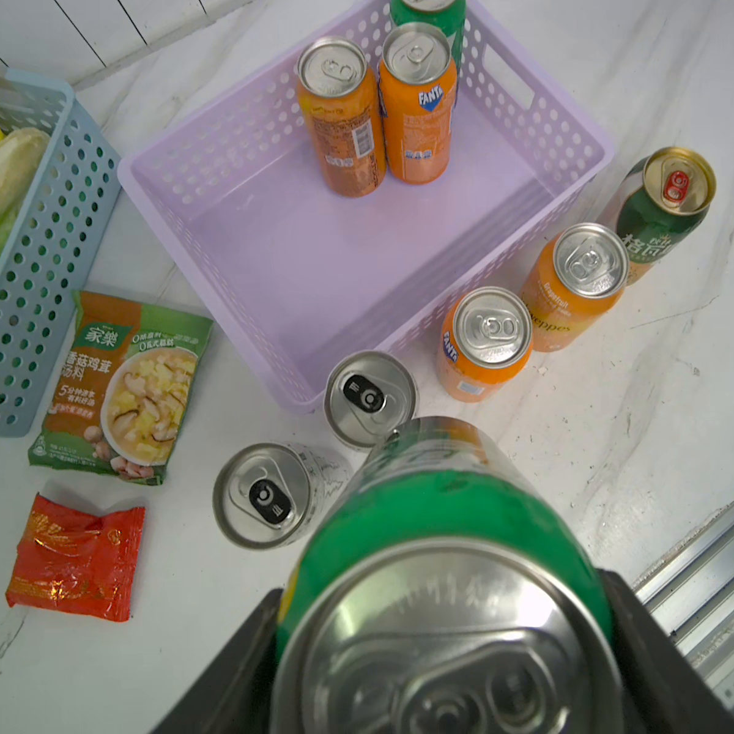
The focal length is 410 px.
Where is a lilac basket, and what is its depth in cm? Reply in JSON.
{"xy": [321, 276], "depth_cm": 39.8}
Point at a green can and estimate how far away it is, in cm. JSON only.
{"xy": [656, 210], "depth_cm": 30.3}
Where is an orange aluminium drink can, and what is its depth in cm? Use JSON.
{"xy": [419, 74], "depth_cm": 31.8}
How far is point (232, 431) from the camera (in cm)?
37.1
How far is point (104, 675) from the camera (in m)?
0.33
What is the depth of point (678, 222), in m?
0.30
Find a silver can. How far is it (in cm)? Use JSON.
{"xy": [276, 485], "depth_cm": 22.6}
